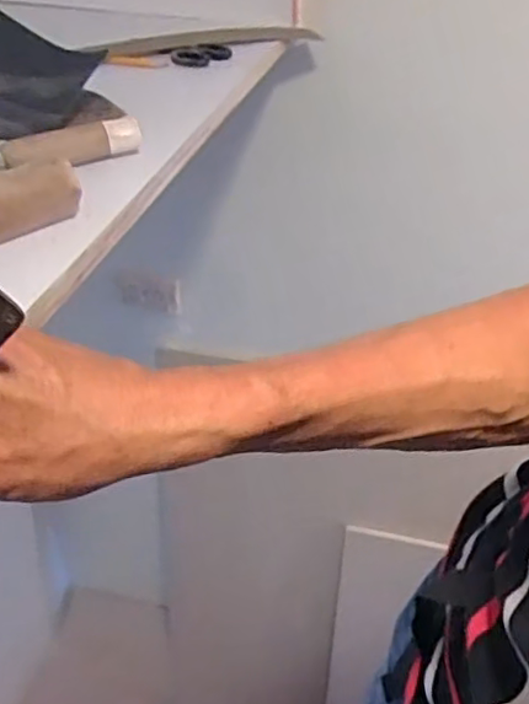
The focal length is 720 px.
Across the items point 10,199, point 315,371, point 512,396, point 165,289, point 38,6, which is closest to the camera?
point 315,371

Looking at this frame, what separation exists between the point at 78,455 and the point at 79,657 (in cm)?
158.7

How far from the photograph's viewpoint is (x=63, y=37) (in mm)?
954

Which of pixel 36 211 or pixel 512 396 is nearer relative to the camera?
pixel 512 396

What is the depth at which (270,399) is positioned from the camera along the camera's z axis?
28.7 cm

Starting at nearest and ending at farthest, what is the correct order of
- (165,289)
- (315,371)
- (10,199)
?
(315,371) → (10,199) → (165,289)

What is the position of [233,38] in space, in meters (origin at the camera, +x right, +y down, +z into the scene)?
(-0.036, -0.363, 0.827)

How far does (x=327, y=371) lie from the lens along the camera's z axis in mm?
306

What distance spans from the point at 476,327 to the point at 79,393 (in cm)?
19.0

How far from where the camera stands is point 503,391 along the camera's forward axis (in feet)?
1.104

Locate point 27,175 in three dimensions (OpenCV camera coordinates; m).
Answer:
(-0.162, -0.121, 0.493)

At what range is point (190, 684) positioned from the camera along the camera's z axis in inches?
66.99

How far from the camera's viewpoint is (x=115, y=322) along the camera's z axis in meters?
1.260

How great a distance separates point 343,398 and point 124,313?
39.21 inches

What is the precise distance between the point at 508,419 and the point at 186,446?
0.163m

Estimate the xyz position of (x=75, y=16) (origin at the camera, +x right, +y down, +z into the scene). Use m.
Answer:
(-0.248, -0.442, 0.939)

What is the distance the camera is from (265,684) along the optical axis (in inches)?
67.09

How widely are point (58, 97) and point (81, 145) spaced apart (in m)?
0.080

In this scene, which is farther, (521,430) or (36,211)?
(36,211)

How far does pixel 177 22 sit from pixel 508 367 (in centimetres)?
79.6

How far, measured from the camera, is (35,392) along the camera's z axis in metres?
0.250

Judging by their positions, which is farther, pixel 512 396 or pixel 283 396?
pixel 512 396

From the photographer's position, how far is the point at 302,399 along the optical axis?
0.295m
